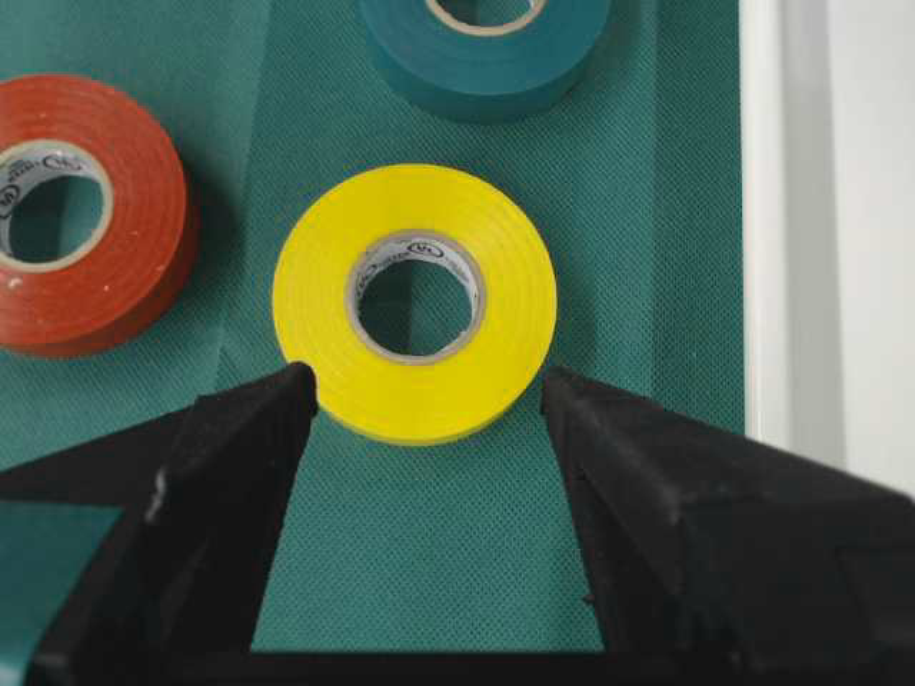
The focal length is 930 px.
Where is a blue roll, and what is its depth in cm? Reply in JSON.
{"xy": [465, 72], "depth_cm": 25.5}
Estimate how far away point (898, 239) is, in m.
0.270
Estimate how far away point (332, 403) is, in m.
0.234
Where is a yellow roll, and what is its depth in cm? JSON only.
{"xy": [398, 213], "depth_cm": 24.5}
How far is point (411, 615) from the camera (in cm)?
24.1
